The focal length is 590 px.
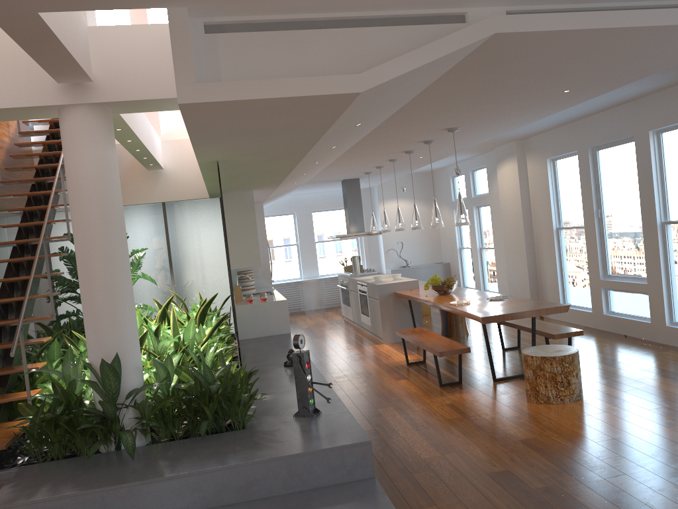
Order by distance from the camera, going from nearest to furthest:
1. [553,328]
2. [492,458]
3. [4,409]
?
[492,458] → [4,409] → [553,328]

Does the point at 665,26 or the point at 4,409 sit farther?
the point at 4,409

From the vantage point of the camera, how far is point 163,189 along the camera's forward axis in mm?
7912

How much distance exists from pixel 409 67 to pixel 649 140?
4571 mm

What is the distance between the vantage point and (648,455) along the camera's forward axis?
3685mm

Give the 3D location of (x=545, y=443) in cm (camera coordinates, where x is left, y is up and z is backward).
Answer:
(-143, -130, -405)

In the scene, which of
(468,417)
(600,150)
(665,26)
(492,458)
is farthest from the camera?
(600,150)

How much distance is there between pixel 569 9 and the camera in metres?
3.25

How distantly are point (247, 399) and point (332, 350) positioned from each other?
428 centimetres

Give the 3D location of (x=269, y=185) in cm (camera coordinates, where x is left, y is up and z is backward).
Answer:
(85, 84, -722)

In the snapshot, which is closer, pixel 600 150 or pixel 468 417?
pixel 468 417

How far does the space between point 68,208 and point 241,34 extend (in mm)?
5706

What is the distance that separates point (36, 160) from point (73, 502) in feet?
18.8

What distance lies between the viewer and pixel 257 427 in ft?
12.8

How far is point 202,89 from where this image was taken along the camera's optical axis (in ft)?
8.98

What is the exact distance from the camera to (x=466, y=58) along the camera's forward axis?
3.43 m

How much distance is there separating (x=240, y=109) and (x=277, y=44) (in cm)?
37

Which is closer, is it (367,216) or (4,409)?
(4,409)

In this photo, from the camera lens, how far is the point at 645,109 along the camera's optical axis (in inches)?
251

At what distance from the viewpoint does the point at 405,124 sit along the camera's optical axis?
17.7ft

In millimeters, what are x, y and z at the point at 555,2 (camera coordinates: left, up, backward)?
(-1168, 1361, -3173)

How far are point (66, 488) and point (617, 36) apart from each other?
3.95 meters

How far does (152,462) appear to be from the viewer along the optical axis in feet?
11.3
